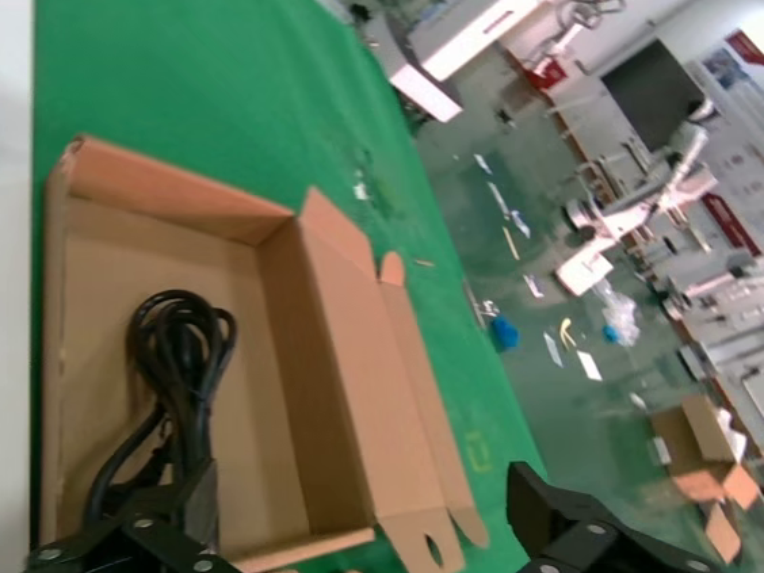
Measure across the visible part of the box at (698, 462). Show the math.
True size ≈ 39.9 cm
Endpoints: (672, 477), (729, 446)
Apparent size = √((729 - 672)² + (477 - 446)²) = 65 px
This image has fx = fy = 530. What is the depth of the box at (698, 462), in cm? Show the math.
Depth = focal length · true size / apparent size = 530 · 39.9 / 65 = 325.3 cm
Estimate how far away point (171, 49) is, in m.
0.507
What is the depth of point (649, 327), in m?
5.446
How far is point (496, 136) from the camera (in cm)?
477.2
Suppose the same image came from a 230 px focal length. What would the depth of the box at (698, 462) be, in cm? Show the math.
Depth = focal length · true size / apparent size = 230 · 39.9 / 65 = 141.2 cm
